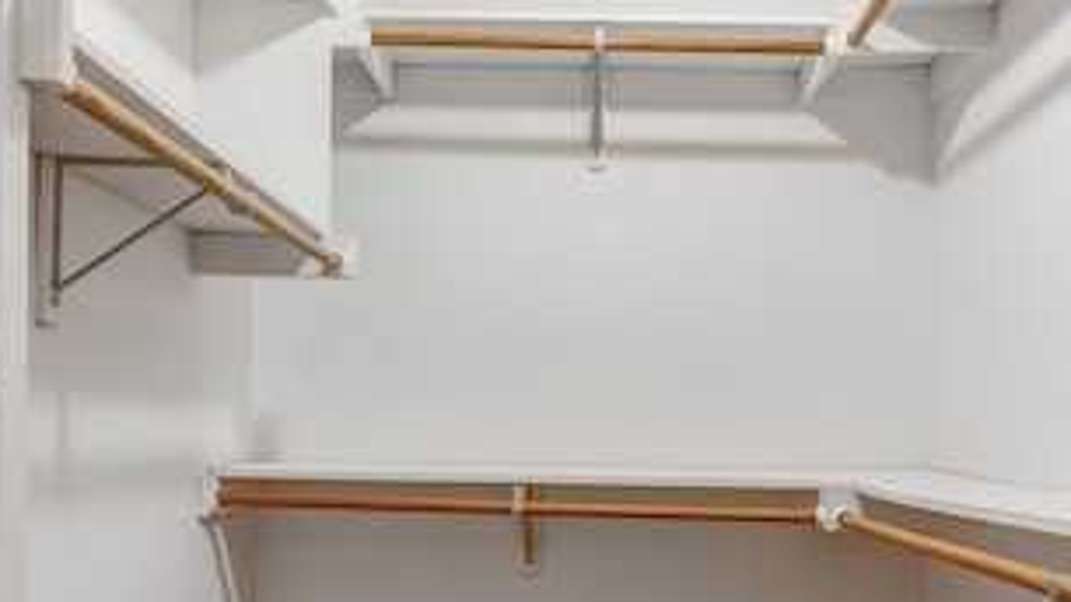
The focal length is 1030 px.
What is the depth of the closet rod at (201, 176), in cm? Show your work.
Edge pixels: (68, 86), (346, 268)
Real size: about 41.1 cm
Apparent size = sqrt((346 - 68)^2 + (268 - 86)^2) = 332 px
Depth = focal length * real size / apparent size = 1030 * 41.1 / 332 = 127.5 cm
